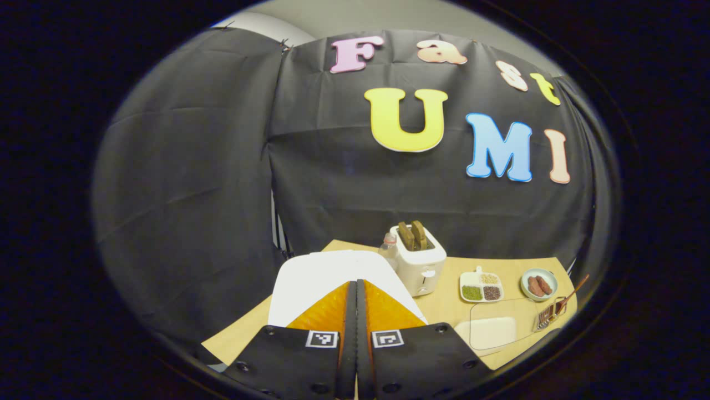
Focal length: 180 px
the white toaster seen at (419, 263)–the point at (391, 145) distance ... 0.54 m
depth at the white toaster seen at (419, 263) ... 0.43 m
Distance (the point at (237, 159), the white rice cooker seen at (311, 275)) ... 0.70 m
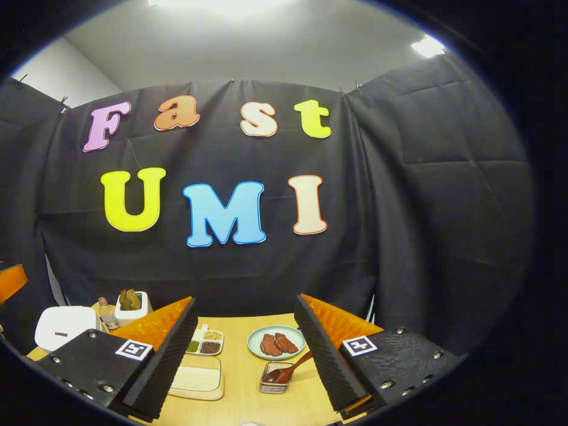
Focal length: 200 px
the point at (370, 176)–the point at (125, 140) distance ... 1.24 m
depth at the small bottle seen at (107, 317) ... 0.35 m
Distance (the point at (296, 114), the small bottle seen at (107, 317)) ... 1.31 m
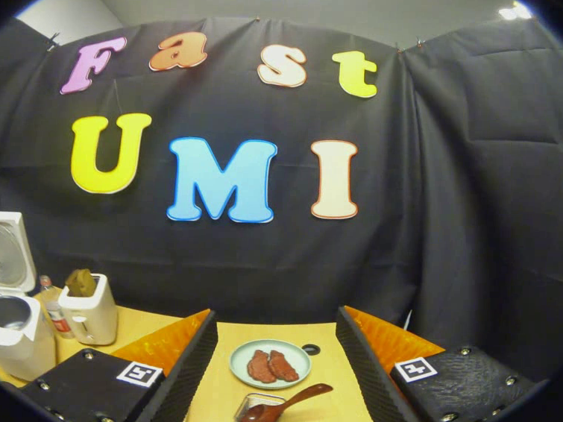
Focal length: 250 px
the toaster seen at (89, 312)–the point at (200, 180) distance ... 0.55 m
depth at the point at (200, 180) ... 0.72 m
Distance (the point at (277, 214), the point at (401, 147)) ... 0.57 m
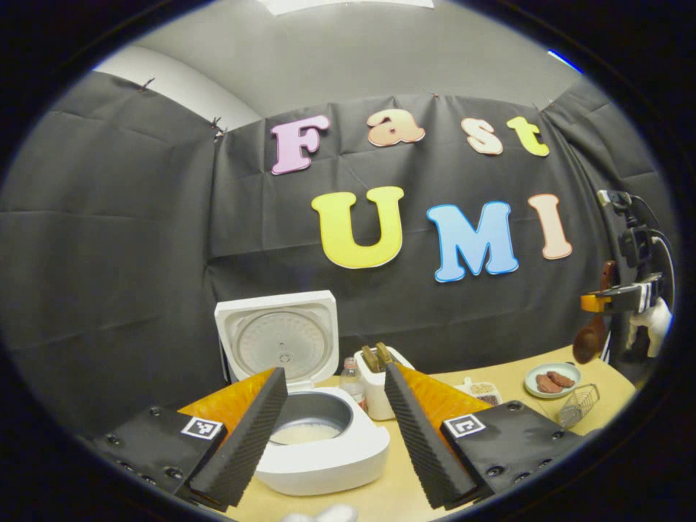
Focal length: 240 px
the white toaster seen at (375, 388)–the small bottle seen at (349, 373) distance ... 0.09 m
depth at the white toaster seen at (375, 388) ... 0.50 m
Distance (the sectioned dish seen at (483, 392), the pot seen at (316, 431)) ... 0.49 m
